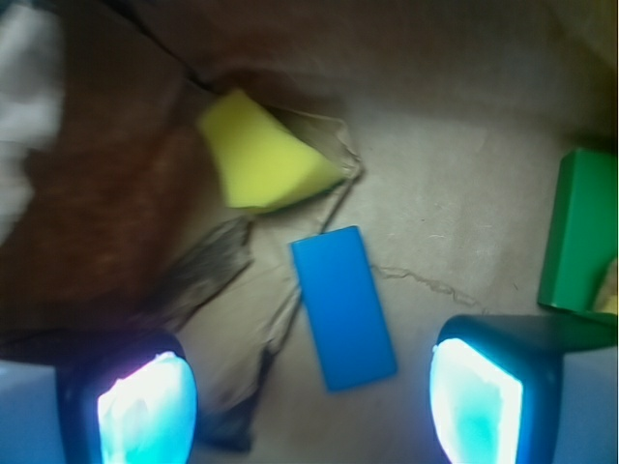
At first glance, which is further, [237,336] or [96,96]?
[237,336]

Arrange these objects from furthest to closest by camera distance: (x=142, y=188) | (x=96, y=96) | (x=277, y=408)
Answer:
(x=142, y=188) > (x=277, y=408) > (x=96, y=96)

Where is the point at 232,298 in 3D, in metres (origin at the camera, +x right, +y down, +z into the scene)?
(-0.030, 0.030, 0.156)

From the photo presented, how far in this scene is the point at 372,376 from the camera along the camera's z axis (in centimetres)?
12.3

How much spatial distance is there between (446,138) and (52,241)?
179 millimetres

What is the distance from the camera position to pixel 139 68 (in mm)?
128

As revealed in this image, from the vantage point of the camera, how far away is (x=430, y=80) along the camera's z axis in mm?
134

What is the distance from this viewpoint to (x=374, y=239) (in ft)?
0.476

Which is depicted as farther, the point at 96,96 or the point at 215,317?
the point at 215,317

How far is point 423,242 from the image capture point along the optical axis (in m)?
0.140

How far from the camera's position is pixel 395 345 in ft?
0.450

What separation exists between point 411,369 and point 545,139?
0.113 metres

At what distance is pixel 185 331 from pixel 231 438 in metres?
0.055

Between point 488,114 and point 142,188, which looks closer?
point 488,114

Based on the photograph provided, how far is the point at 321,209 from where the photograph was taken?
0.149 metres

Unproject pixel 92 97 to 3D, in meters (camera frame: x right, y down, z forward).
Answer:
(-0.079, -0.054, 0.118)

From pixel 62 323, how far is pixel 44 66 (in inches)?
4.55

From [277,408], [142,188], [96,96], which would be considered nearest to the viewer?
[96,96]

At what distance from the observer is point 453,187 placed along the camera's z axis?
0.455 ft

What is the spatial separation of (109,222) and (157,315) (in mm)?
54

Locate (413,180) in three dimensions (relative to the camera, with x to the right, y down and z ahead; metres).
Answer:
(0.054, -0.026, 0.144)

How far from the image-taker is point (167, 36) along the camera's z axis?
0.415 ft

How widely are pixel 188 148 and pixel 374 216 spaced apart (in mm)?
107
